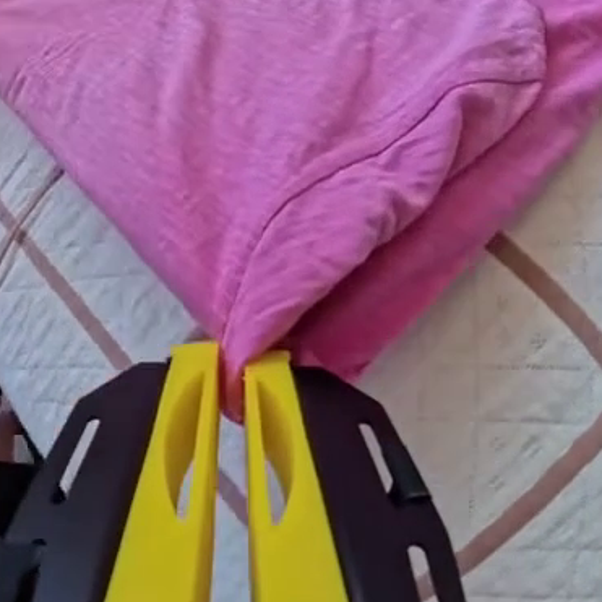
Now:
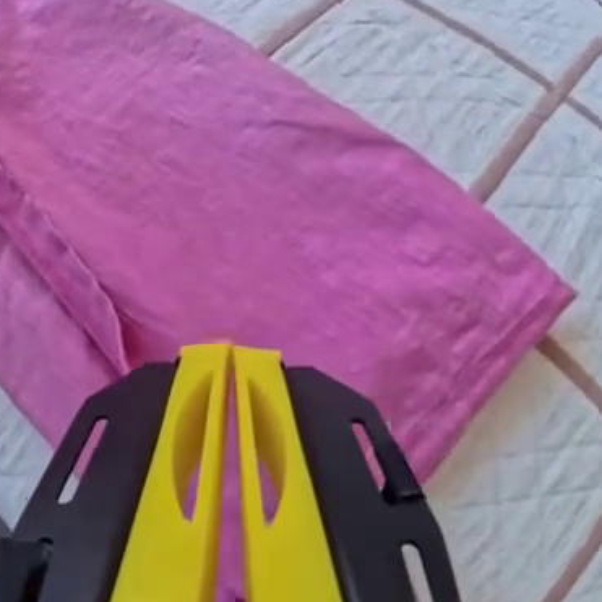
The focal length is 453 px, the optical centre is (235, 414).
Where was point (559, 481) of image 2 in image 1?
[504, 406]
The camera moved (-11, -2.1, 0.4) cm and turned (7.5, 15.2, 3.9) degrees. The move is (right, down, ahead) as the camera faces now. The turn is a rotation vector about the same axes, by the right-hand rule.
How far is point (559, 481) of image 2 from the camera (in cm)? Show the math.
Match in image 1: (504, 406)
Lens distortion: too large to triangulate
Estimated depth ≈ 21.8 cm
